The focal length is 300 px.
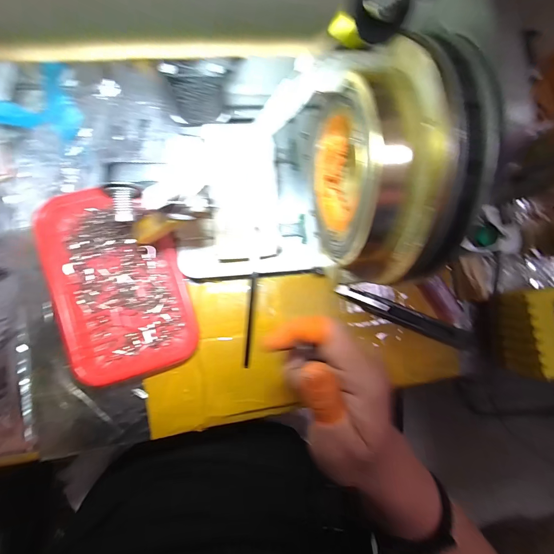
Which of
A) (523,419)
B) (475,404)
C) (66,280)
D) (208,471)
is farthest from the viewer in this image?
(475,404)

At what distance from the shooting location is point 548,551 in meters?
1.10

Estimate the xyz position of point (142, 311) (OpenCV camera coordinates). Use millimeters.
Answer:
(-125, 32, 282)

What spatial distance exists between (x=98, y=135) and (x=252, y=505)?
40.6cm

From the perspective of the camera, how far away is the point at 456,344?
32.5cm

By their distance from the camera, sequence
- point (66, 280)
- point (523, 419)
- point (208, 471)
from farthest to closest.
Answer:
point (523, 419) → point (208, 471) → point (66, 280)

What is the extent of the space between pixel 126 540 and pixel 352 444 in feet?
0.84

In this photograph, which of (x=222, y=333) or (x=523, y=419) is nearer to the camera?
(x=222, y=333)

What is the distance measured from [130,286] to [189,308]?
5.9cm

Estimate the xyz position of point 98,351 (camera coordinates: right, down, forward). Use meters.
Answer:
(-0.159, 0.067, 0.270)

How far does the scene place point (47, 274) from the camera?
0.26 meters

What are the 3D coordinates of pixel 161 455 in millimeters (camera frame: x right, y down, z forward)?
(-123, 189, 321)

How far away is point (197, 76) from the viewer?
0.20 m

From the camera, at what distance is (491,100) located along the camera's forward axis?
110mm

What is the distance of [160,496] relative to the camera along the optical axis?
30.7 centimetres

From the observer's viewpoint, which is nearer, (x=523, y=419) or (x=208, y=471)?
(x=208, y=471)

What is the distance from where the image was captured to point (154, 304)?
0.28 m

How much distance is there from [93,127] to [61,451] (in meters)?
0.31

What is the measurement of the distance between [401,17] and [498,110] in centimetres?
5.5

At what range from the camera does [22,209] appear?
11.03 inches

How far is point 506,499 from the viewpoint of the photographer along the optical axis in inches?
47.76

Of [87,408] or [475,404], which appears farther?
[475,404]

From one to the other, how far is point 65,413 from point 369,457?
25.9 cm
